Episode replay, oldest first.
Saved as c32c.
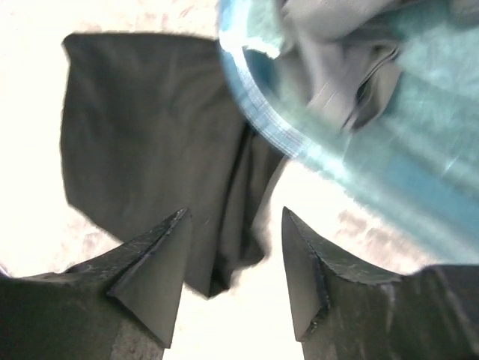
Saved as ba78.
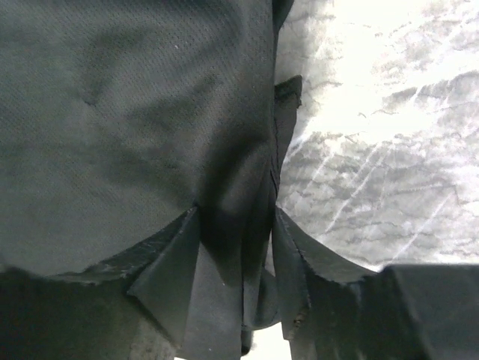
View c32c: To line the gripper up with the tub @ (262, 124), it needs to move 1.4 centimeters to the right.
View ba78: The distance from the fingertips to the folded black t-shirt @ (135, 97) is 7.3 centimeters.
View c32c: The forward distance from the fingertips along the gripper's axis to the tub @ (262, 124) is 3.6 centimeters.
